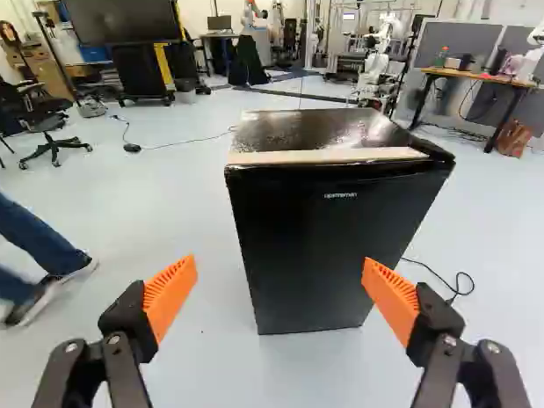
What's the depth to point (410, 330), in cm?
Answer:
10.8 centimetres.
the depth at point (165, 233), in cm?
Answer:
142.3 centimetres.
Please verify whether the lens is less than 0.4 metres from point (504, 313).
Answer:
No.
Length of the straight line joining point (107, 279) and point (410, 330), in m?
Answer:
1.452 metres.
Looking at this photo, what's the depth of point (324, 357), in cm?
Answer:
80.4 centimetres.
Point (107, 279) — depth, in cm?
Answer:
114.1 centimetres.
